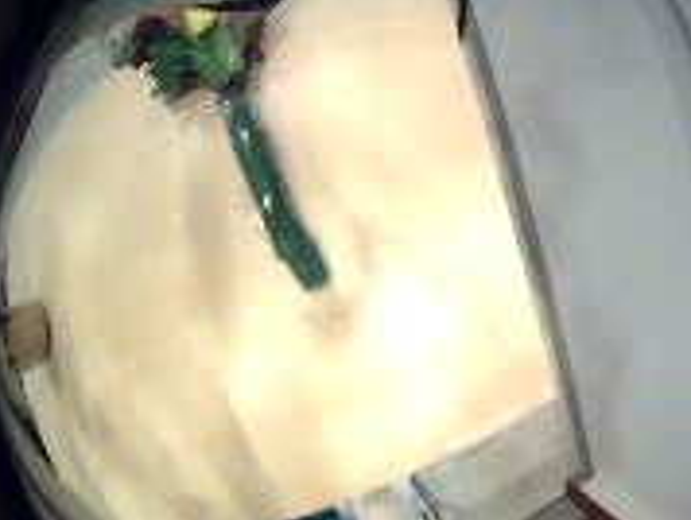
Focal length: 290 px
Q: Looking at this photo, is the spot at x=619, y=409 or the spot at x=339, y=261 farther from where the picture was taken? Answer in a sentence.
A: Between the spot at x=619, y=409 and the spot at x=339, y=261, the more distant from the lens is the spot at x=619, y=409.
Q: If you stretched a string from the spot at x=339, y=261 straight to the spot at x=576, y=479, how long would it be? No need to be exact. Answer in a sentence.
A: The distance separating the spot at x=339, y=261 and the spot at x=576, y=479 is roughly 1672 millimeters.
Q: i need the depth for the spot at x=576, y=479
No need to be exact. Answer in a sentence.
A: The spot at x=576, y=479 appears at a camera distance of 929 millimeters.
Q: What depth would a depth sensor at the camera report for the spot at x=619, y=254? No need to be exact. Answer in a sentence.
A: The range from the camera to the spot at x=619, y=254 is 561 millimeters.
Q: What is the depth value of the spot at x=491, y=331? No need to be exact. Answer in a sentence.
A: The distance between the camera and the spot at x=491, y=331 comes out to 378 millimeters.
